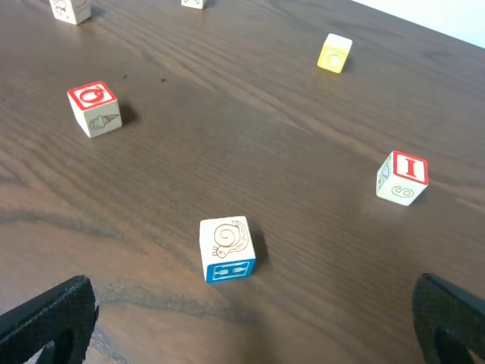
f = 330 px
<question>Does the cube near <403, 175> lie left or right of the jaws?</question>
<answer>Right for the cube near <403, 175>.</answer>
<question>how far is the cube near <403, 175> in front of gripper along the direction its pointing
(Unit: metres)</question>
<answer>0.166 metres in the pointing direction.</answer>
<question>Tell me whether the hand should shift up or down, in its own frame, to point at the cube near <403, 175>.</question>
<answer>Move down.</answer>
